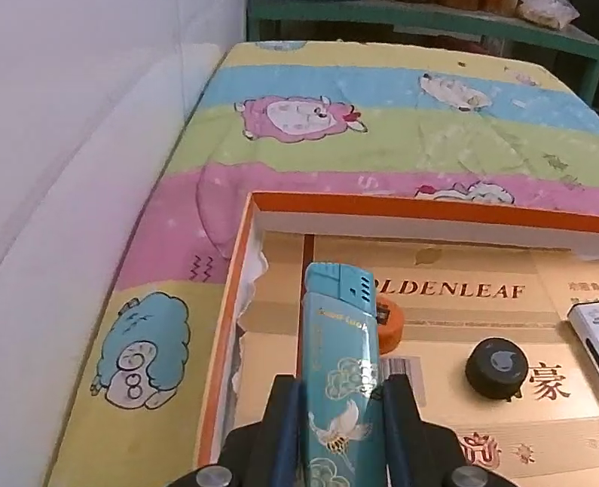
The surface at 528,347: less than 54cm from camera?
Yes
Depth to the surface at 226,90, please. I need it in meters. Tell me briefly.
The distance between the lens and the surface at 226,90 is 0.492m.
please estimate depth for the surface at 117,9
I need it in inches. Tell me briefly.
The depth of the surface at 117,9 is 10.3in.
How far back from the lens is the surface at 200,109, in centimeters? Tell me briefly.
Measured from the camera, the surface at 200,109 is 45.3cm away.
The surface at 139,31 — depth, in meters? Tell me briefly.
In camera coordinates, the surface at 139,31 has a depth of 0.304m.
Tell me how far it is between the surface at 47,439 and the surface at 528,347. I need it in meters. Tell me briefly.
distance from the surface at 47,439 to the surface at 528,347 is roughly 0.248m
